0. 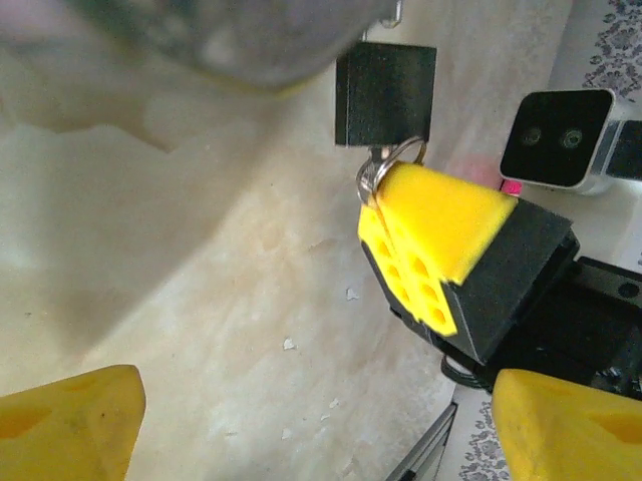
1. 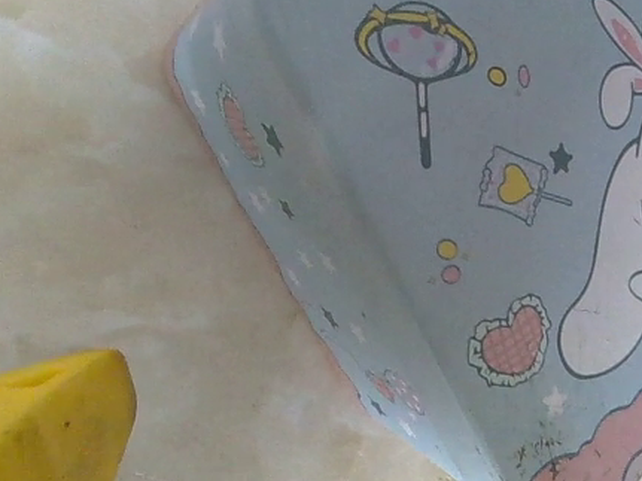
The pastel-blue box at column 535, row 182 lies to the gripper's right.
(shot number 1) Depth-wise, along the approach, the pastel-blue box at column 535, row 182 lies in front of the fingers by 0.025 metres.
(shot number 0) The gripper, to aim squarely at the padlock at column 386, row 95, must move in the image up.
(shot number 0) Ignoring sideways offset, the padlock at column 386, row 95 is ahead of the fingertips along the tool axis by 0.050 metres.
